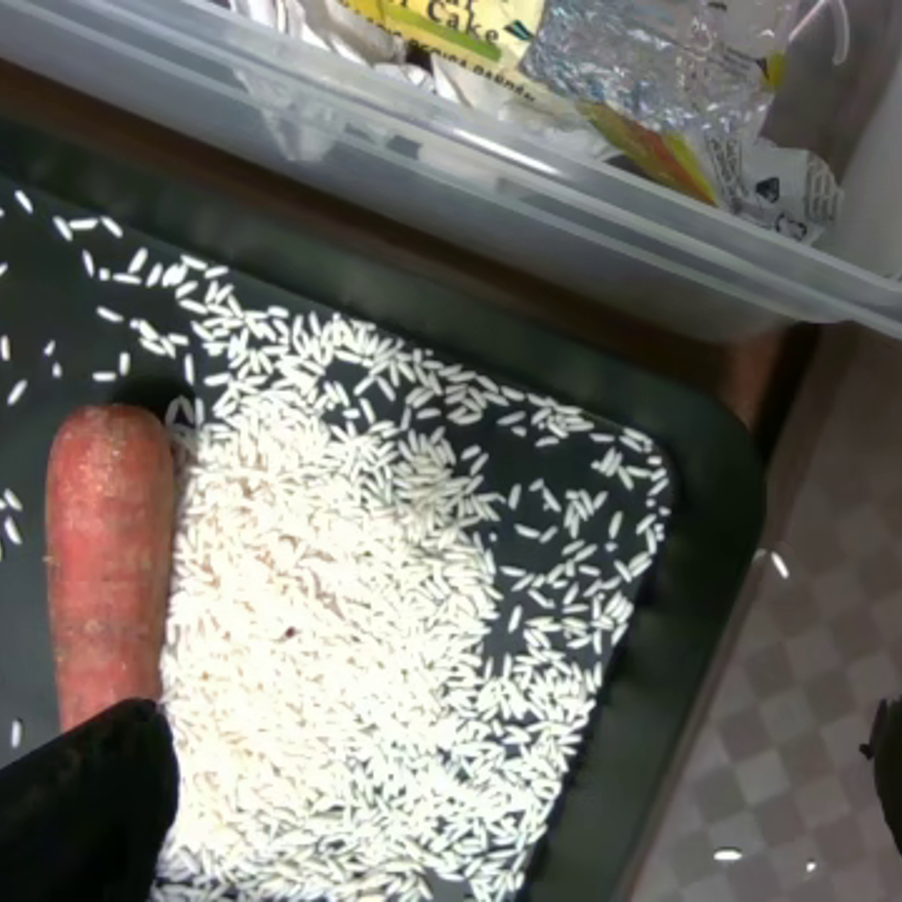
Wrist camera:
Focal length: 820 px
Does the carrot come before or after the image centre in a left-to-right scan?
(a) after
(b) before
(b) before
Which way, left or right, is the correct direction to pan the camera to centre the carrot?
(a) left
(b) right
(a) left
